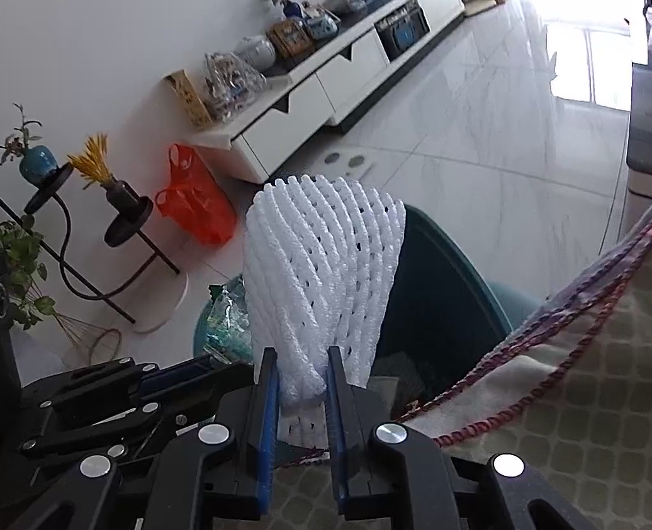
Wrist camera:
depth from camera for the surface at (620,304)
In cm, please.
9.9 cm
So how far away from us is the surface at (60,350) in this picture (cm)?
132.5 cm
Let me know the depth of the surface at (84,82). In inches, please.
43.4 in
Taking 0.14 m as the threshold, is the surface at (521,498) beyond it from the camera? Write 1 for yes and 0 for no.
0
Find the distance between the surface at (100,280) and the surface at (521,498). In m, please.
1.597 m
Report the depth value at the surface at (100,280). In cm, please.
135.3 cm
